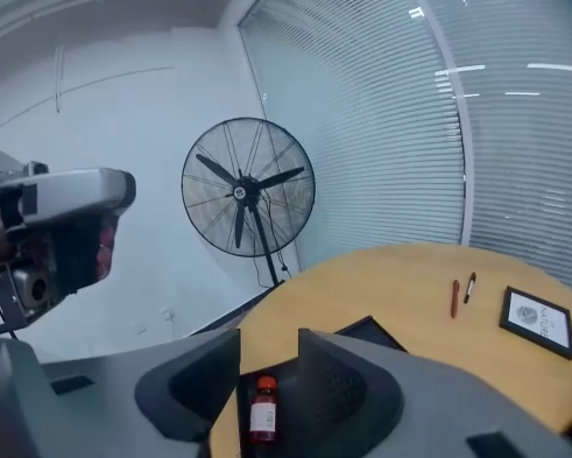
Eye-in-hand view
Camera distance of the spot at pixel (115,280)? The depth is 0.815 metres.
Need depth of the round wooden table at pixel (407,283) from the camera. 0.441 metres.
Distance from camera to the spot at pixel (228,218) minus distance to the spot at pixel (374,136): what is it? The spot at pixel (228,218) is 0.276 metres farther back.
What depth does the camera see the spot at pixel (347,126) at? Around 0.791 metres.
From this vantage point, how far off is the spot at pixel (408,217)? Somewhere near 0.730 metres.
